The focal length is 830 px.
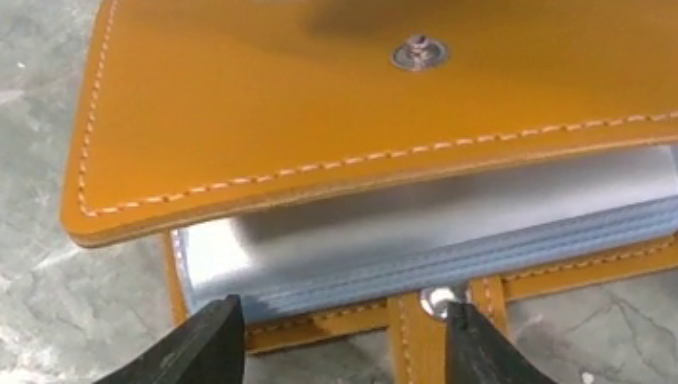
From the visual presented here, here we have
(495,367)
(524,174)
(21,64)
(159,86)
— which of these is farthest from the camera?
(21,64)

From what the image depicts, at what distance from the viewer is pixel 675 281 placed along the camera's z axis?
16.4 centimetres

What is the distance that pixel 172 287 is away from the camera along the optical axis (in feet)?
0.54

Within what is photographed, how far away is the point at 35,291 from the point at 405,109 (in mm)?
91

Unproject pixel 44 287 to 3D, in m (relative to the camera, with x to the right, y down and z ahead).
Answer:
(-0.059, 0.019, 0.168)

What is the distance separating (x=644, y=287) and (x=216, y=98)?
0.09m

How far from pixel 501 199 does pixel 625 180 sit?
0.02 meters

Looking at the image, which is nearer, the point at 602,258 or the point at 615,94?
the point at 615,94

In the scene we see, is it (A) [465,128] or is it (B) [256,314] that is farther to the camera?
(B) [256,314]

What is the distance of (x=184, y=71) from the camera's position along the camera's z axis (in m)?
0.13

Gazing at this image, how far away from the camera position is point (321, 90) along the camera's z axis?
12.4cm

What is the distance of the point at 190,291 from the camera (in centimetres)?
15.3

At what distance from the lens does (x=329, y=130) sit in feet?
0.39

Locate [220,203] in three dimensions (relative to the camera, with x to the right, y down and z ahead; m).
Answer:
(-0.016, 0.002, 0.112)

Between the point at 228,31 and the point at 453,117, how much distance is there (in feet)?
0.15

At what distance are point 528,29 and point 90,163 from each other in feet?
0.23

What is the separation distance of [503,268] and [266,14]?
0.209 ft

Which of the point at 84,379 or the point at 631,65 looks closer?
the point at 631,65

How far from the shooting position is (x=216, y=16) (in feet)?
0.47

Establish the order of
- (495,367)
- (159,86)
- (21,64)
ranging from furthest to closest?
(21,64), (159,86), (495,367)

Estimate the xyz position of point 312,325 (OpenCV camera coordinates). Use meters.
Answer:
(-0.005, 0.026, 0.159)

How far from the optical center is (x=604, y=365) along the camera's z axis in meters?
0.16

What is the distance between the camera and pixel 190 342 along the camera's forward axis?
0.390 ft
